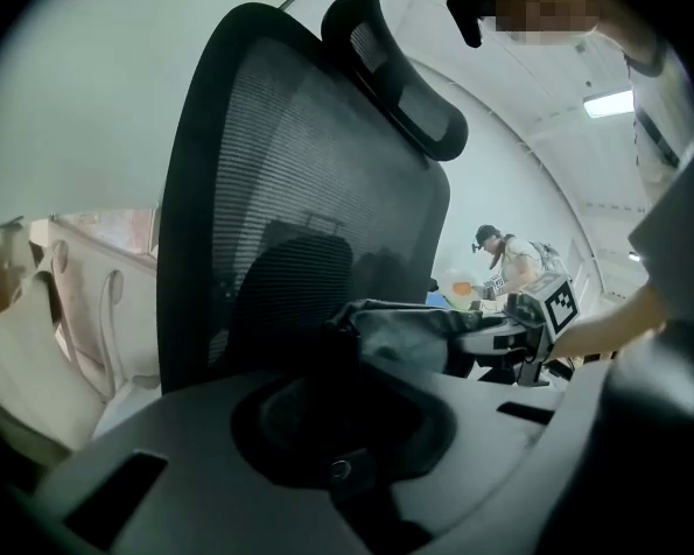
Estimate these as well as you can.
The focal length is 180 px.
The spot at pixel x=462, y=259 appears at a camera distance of 1896 millimeters.
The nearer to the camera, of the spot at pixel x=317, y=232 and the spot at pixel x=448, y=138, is the spot at pixel x=317, y=232.
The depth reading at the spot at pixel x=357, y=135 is 200 millimeters.
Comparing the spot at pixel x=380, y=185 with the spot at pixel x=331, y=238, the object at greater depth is the spot at pixel x=380, y=185.
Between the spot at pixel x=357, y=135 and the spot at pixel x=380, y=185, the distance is 79 millimeters.
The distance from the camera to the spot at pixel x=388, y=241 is 270 millimeters.
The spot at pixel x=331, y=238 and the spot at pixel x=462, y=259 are 2198 millimeters apart.
